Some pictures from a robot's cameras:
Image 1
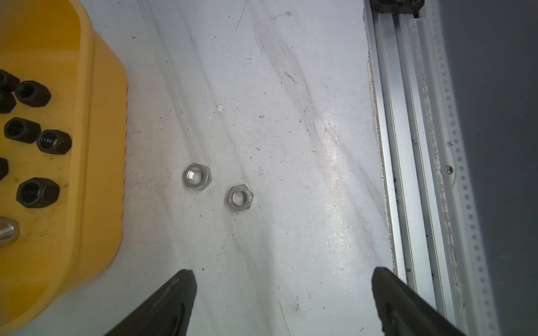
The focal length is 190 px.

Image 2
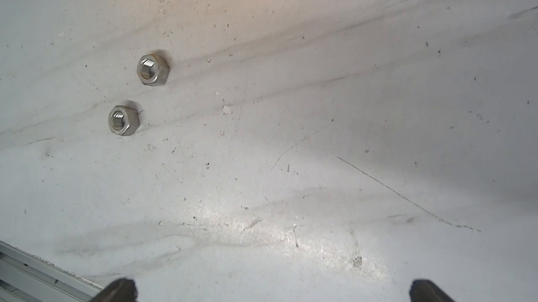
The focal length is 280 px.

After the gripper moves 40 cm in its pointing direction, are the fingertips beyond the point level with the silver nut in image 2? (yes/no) Yes.
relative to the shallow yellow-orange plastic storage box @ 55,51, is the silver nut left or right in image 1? Right.
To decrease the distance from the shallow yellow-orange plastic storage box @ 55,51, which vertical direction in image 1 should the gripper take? Up.
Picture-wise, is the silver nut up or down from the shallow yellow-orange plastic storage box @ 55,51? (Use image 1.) Down.
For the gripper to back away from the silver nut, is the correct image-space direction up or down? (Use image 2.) Down.
